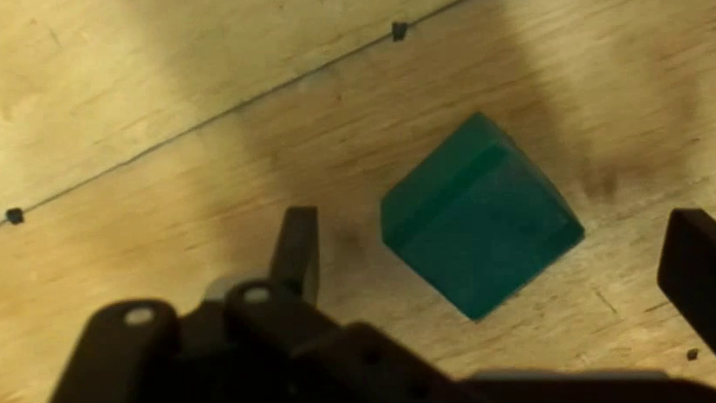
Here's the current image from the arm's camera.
Looking through the camera, the green block near (481, 224) is about 154 millimetres away.
The z-distance from the camera to pixel (16, 185) is 196 millimetres.
In this photo, of pixel (553, 349) and pixel (667, 97), the one closer to the camera is pixel (667, 97).
Going straight from the green block near (481, 224) to pixel (587, 383) covers 64 millimetres.
Pixel (482, 135) sits 162 millimetres from the camera.
